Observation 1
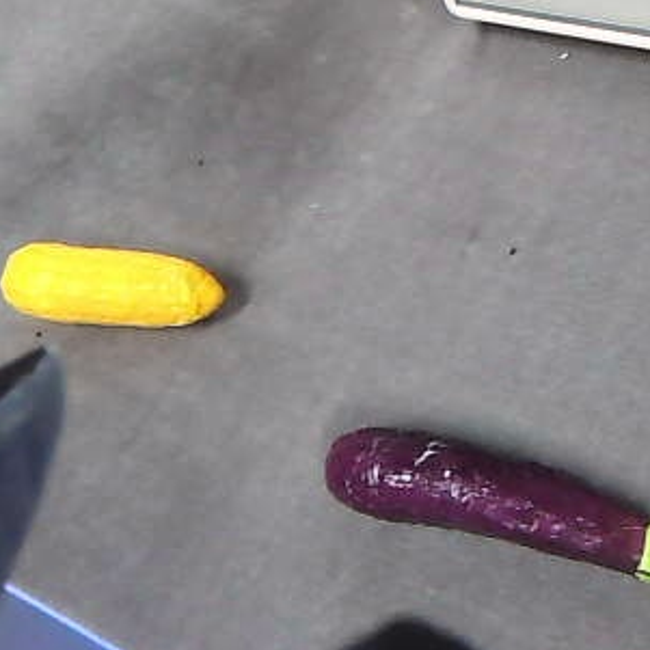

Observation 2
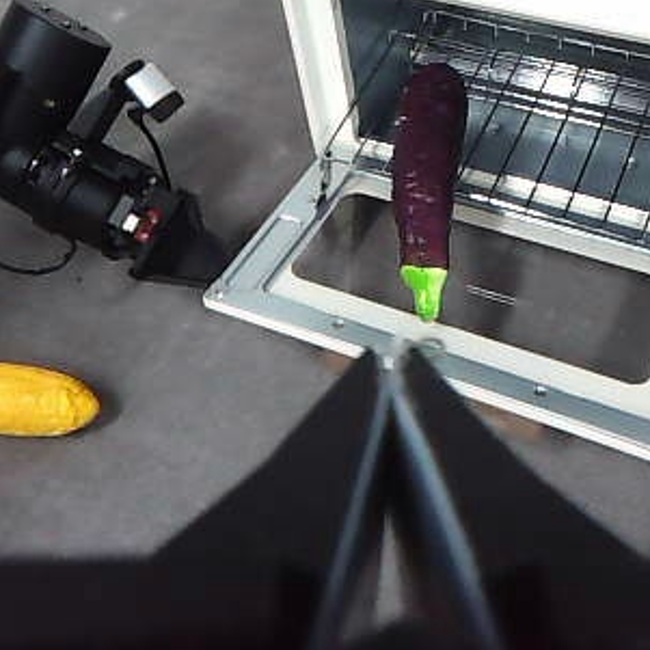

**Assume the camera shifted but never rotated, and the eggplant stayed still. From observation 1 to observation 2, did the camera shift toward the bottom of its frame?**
yes

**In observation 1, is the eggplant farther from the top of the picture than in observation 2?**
yes

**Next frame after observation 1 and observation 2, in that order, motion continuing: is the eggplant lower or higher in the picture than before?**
higher

